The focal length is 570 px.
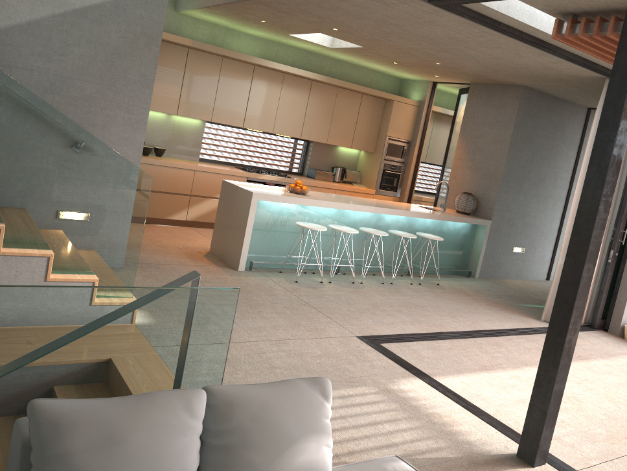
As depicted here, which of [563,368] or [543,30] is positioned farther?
[543,30]

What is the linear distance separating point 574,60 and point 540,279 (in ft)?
15.9

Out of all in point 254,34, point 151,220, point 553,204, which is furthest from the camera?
point 553,204

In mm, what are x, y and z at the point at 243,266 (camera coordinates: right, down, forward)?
(-788, 341, 6451)

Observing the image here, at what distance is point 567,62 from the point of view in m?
6.12

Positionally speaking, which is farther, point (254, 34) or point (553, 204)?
point (553, 204)

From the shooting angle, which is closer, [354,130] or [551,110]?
[551,110]

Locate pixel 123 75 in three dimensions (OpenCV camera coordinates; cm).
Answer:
(-177, -148, 519)

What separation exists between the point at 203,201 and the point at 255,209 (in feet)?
6.86

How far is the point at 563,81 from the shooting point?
7.33 m

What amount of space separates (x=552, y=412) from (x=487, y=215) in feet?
18.2

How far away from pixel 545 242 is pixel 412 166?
8.30 feet

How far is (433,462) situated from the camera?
333cm

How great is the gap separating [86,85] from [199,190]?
3184mm

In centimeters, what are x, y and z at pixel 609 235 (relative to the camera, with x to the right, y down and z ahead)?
(365, -1, 713)

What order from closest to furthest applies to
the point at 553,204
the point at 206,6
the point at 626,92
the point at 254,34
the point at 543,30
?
the point at 626,92 < the point at 543,30 < the point at 206,6 < the point at 254,34 < the point at 553,204

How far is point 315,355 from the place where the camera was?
4497 mm

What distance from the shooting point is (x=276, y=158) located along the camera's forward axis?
9.56 metres

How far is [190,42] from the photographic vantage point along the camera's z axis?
7474 mm

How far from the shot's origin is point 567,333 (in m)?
3.37

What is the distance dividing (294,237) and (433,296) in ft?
6.08

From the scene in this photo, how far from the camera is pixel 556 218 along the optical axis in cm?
957

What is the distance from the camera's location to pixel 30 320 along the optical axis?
1.98 metres
